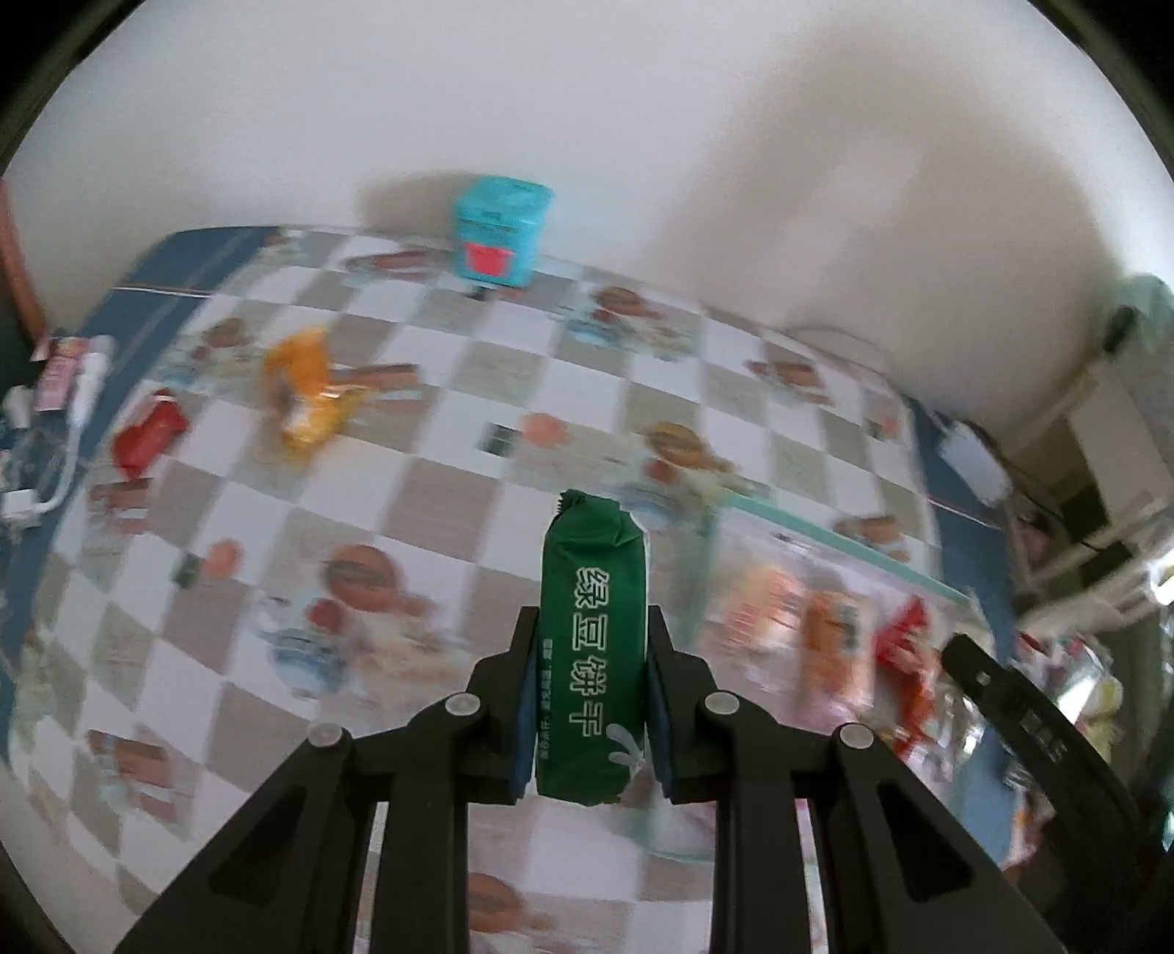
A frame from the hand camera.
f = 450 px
1. Assuming the axes x right, y up, z backward, what is the location of the green biscuit pack in inches relative to the camera?
(0.1, -0.9, -3.7)
